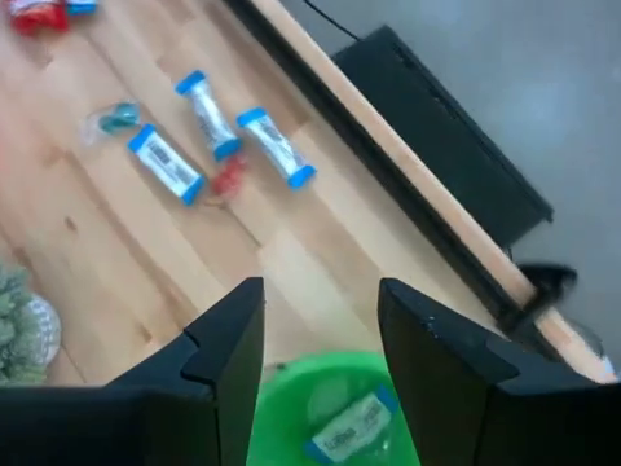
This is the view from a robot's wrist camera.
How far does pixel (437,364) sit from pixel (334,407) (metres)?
approx 0.336 metres
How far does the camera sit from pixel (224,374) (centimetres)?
It's 6.5 centimetres away.
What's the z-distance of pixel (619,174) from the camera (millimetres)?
The depth is 1166 millimetres.
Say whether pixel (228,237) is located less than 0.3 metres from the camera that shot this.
no
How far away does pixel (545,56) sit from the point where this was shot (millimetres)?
It's about 1213 millimetres away.
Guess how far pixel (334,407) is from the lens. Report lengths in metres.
0.382 metres or so.
